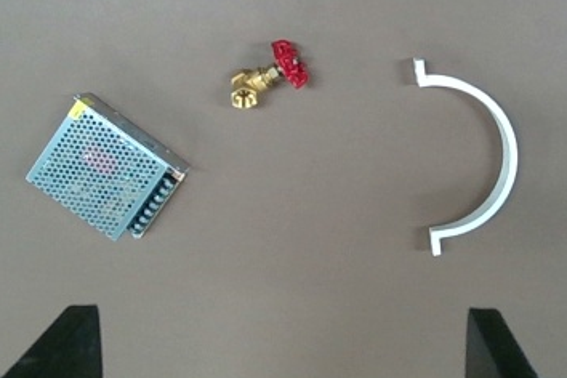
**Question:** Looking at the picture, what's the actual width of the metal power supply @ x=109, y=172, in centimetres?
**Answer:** Probably around 12.5 cm.

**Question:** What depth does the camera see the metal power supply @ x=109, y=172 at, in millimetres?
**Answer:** The depth is 615 mm.

